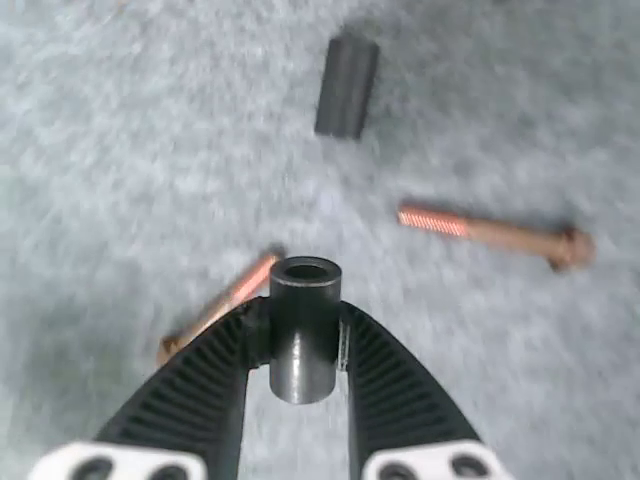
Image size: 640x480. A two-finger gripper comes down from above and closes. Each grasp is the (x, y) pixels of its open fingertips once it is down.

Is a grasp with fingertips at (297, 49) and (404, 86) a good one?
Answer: Yes

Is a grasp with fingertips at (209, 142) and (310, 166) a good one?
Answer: No

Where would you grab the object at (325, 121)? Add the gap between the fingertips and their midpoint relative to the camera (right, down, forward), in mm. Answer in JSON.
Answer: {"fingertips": [[293, 79], [400, 100]], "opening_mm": 41, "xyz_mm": [6, -56, 168]}

